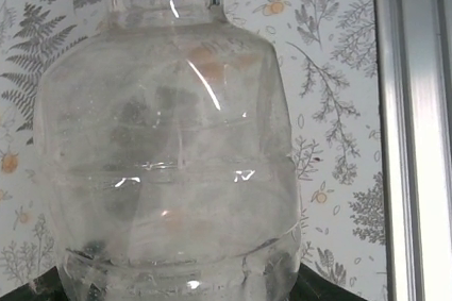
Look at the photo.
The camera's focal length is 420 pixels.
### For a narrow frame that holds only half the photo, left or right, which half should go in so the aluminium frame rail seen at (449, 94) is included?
right

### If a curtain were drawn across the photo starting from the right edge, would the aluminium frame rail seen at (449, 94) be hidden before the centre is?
yes

